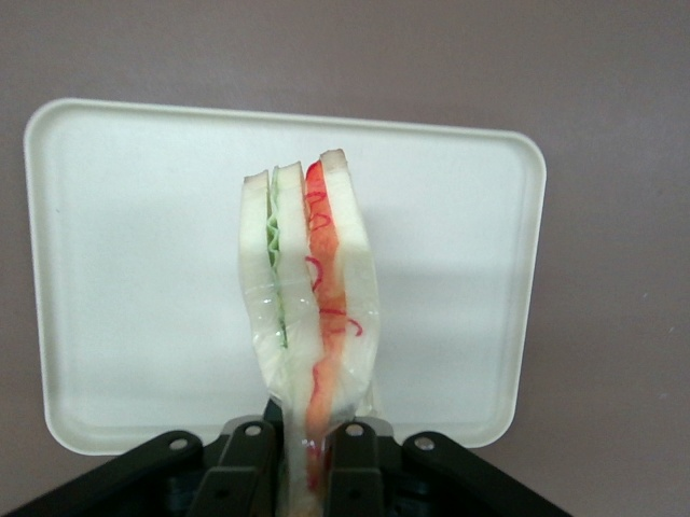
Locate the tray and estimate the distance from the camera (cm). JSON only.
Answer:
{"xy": [129, 269], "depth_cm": 31.4}

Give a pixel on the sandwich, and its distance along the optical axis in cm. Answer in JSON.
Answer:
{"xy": [308, 292], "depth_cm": 14.7}

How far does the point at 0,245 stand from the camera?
0.30 metres

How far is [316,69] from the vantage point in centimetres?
30.6

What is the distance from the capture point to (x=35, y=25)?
282mm

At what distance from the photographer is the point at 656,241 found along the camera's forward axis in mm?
361

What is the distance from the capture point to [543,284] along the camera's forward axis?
1.168 feet

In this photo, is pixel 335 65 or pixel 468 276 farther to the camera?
pixel 468 276

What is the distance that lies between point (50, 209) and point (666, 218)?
0.49 metres

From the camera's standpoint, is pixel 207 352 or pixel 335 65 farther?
pixel 207 352

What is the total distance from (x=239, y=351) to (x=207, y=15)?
0.25m

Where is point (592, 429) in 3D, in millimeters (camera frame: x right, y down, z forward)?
(228, 154, 387)

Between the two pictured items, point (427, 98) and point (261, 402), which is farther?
point (261, 402)

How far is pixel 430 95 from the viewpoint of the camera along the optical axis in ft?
1.04

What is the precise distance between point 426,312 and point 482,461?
0.25m

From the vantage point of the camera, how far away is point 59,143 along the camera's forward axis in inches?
11.50

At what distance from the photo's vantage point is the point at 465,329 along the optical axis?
35.3 cm

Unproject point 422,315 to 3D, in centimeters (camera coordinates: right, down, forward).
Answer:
(6.1, 4.2, 34.6)

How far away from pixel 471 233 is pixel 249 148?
0.19 meters
